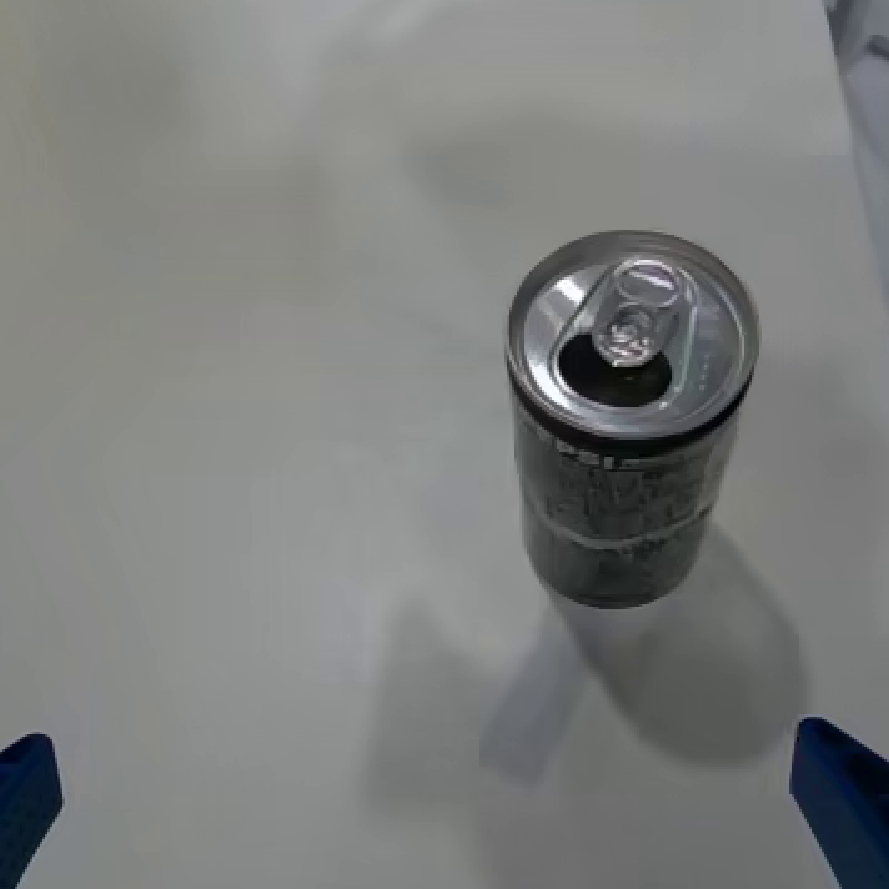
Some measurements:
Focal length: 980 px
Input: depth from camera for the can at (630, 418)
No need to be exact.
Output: About 197 millimeters.
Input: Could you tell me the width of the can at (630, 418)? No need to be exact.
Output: About 46 millimeters.
